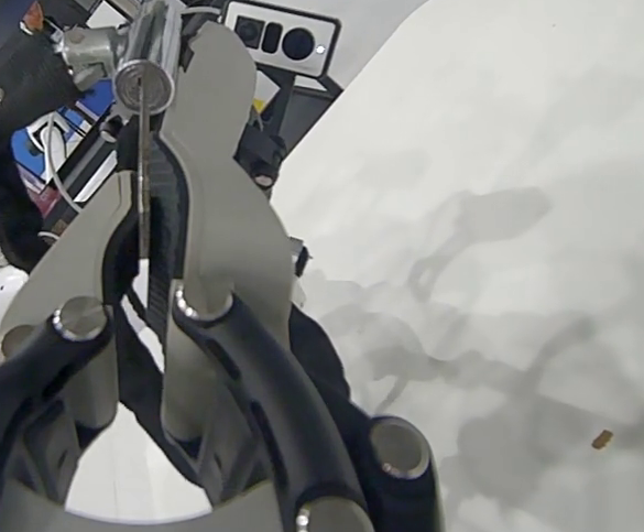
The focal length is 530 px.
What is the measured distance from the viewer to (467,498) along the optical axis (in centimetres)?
33.0

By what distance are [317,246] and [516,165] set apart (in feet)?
0.638

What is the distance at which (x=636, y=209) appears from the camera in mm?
356

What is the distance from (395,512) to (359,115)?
1.958ft

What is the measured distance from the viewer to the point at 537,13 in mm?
511

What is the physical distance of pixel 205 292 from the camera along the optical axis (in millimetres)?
90

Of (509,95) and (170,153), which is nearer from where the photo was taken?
(170,153)

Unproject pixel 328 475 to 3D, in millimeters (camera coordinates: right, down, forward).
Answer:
(0, 26, 73)

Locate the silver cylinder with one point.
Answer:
(145, 64)

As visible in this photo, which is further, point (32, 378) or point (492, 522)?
point (492, 522)

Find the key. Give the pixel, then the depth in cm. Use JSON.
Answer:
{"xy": [142, 184], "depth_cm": 11.0}

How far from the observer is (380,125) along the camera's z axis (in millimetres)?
591

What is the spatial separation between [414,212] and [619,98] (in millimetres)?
164

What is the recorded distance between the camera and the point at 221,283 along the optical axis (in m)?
0.093

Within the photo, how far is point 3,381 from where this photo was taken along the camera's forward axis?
2.83 inches

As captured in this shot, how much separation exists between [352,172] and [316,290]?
0.468 ft

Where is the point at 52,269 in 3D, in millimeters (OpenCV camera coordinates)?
(-51, 2, 94)

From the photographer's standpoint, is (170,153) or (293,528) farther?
(170,153)

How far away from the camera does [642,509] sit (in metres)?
0.279
